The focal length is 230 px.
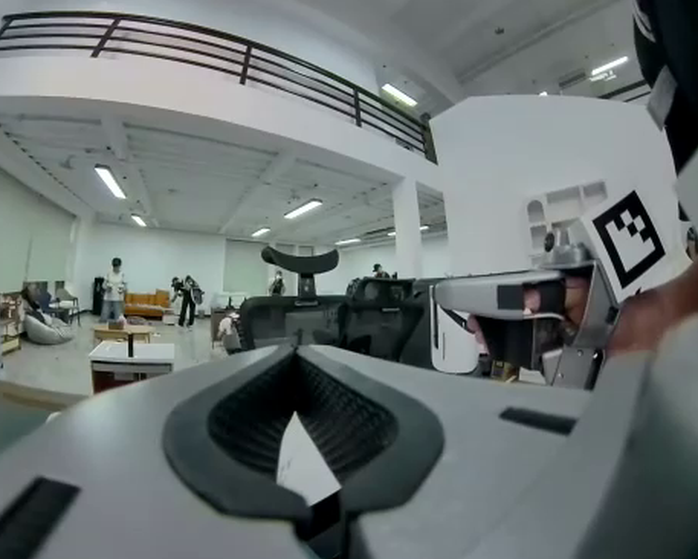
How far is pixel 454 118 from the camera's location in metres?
3.004

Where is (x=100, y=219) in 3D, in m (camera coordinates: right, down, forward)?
(-5.783, -1.185, 3.337)

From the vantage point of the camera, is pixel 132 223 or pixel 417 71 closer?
pixel 417 71

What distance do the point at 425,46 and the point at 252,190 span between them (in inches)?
191.20

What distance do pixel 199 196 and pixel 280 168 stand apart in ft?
6.453

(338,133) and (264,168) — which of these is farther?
(264,168)

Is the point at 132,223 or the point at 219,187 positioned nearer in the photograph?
the point at 219,187

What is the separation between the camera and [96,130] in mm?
1161

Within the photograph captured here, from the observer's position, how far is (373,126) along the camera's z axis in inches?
104.96

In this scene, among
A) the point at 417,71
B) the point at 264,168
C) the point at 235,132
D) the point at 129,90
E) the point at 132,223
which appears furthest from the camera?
the point at 132,223

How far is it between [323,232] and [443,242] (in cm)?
275.2

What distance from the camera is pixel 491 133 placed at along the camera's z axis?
8.595 ft

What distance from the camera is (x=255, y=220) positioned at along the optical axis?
15.778ft

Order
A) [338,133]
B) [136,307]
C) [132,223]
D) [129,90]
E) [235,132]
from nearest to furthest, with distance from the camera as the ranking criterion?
[129,90] → [235,132] → [338,133] → [132,223] → [136,307]

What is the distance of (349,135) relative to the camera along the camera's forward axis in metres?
2.216

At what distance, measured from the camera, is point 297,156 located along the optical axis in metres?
2.254

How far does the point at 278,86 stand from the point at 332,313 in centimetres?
240.6

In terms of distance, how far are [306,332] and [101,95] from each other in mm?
2262

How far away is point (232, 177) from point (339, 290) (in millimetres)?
3642

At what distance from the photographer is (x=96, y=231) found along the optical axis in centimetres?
333.0

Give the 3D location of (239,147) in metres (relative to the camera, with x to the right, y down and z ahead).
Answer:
(-1.200, -1.480, 2.105)

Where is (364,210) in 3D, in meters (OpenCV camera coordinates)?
(0.332, -1.364, 4.479)

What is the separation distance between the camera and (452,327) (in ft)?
6.730
